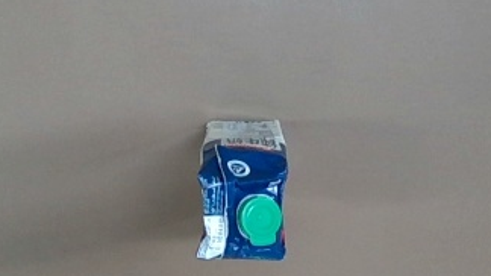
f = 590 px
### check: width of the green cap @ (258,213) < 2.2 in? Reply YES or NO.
YES

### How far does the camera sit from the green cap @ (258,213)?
420 mm

